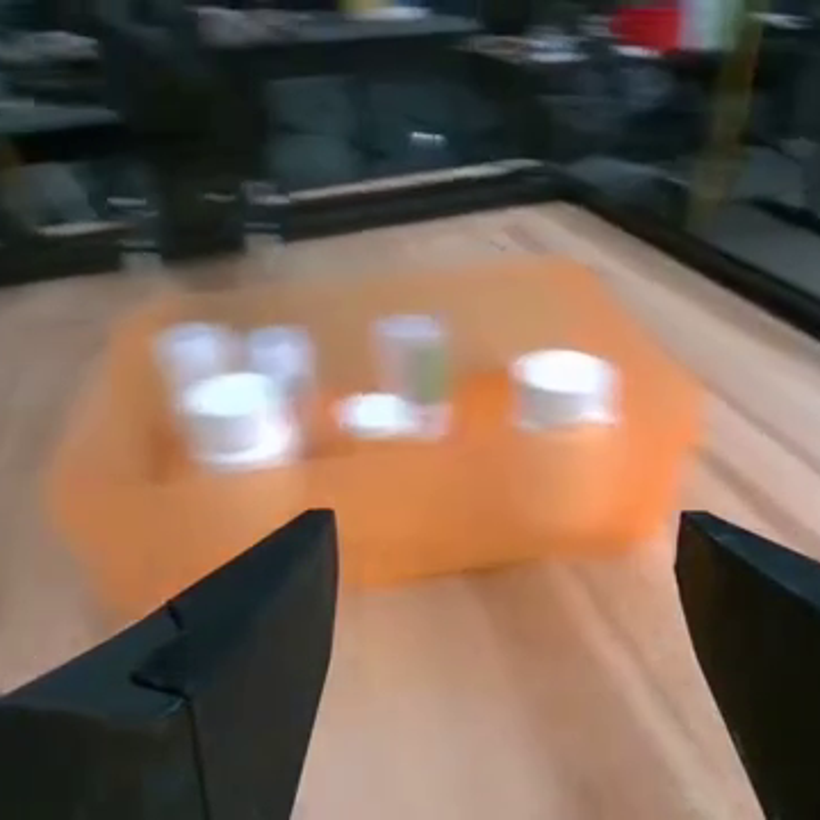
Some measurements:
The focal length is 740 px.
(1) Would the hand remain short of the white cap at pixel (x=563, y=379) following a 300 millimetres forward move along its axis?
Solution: No.
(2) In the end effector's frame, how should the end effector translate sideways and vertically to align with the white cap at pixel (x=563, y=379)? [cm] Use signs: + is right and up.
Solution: 3.4, -3.2
